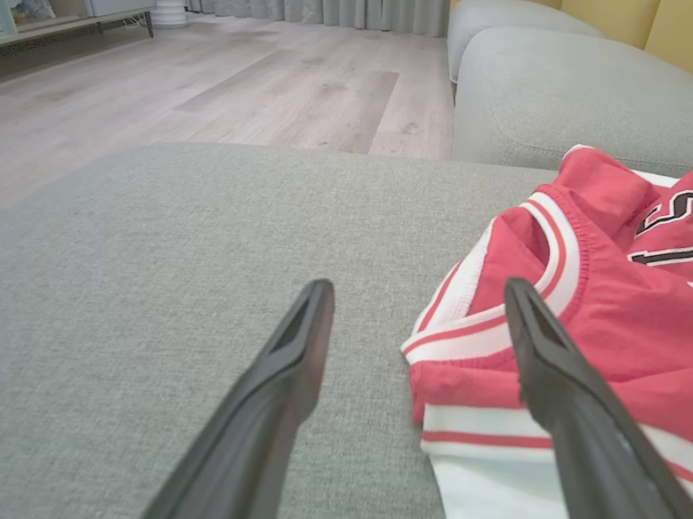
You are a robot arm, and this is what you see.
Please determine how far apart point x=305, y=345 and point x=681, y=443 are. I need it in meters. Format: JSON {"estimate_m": 0.146}
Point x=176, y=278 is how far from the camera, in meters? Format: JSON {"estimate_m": 0.244}
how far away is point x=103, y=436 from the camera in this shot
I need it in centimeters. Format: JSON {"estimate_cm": 17.1}
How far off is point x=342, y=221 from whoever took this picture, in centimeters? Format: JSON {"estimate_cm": 28.4}
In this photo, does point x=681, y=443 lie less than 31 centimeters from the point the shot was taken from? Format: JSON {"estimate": true}
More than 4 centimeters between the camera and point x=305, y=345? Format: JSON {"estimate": true}
